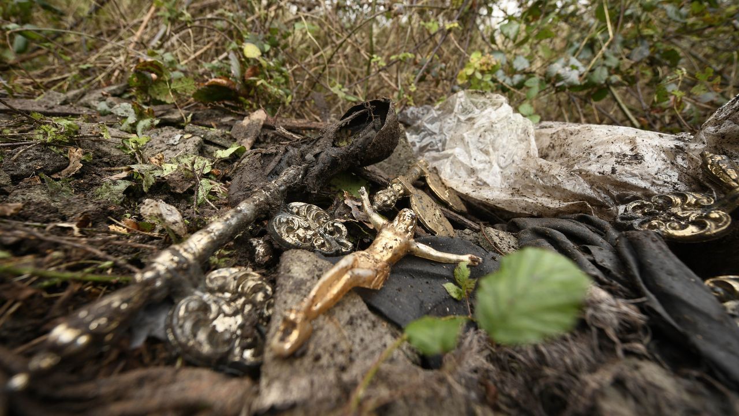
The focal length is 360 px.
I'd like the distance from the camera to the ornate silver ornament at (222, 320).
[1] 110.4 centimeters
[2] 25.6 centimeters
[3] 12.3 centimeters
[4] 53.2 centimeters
[2]
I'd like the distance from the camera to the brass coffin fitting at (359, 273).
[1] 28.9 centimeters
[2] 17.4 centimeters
[1]
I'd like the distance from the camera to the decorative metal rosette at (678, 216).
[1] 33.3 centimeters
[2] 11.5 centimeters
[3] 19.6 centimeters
[1]
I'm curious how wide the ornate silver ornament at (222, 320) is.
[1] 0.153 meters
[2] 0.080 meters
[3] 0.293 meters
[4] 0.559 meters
[2]
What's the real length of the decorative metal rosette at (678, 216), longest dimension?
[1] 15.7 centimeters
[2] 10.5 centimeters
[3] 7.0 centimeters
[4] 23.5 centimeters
[2]
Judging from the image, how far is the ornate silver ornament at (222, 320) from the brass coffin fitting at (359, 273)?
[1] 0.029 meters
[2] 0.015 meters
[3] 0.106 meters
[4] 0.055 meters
[3]
